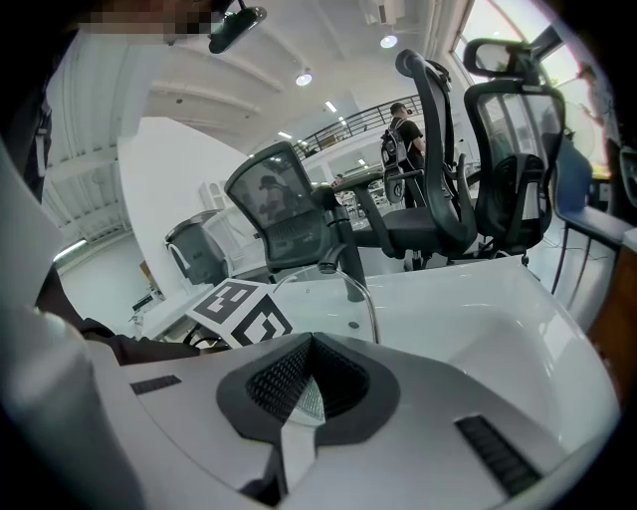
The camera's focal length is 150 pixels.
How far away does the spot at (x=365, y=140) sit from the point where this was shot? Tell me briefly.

Close to 3920 mm.

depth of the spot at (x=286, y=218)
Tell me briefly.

Close to 779 mm.

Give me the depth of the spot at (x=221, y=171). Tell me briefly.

Looks like 2482 mm.

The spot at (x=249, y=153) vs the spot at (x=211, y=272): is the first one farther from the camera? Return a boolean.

true

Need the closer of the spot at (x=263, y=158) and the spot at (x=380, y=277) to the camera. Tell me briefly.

The spot at (x=380, y=277).

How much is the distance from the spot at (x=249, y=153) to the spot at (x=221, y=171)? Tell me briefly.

Best guess: 2546 mm.

